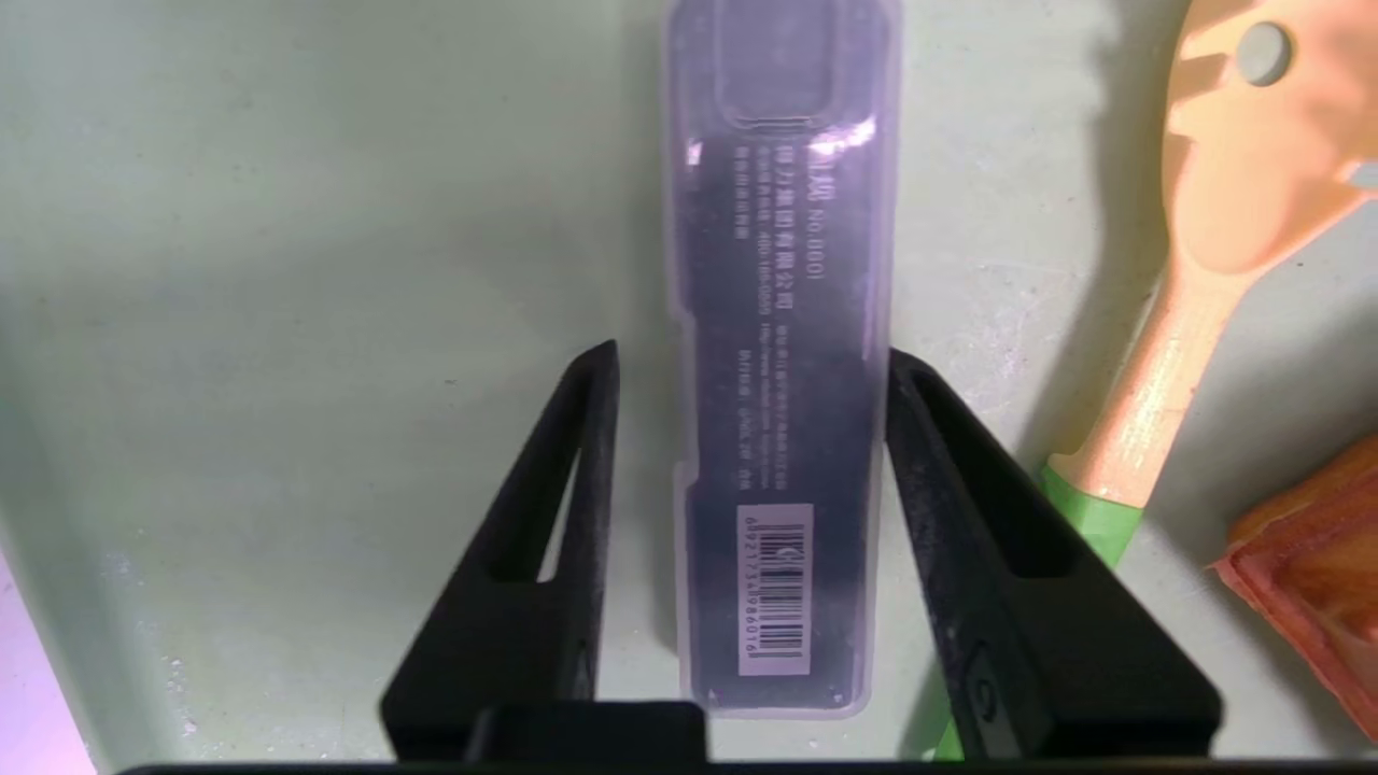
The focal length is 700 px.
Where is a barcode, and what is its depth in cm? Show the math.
Location: (772, 529)
Edge pixels: (739, 589), (811, 589)
Apparent size = 811 - 739 = 72 px
Physical size ≈ 1.2 cm
Distance from the camera = focal length × physical size / apparent size = 700 × 1.2 / 72 = 11.7 cm
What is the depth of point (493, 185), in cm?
11.8
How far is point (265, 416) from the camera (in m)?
0.129
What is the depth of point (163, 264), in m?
0.122
